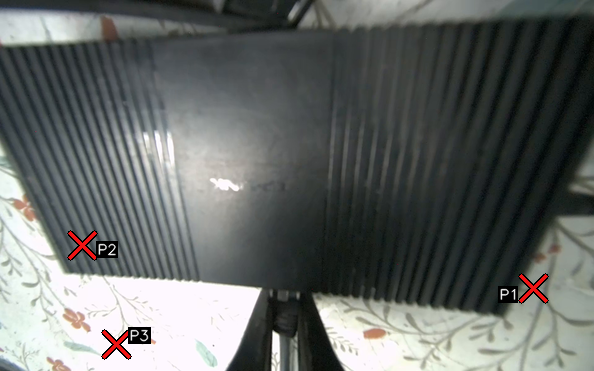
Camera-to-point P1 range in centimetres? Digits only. 8
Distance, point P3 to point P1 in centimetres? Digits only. 22
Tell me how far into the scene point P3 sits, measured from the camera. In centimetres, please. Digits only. 13
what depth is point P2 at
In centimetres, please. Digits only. 7
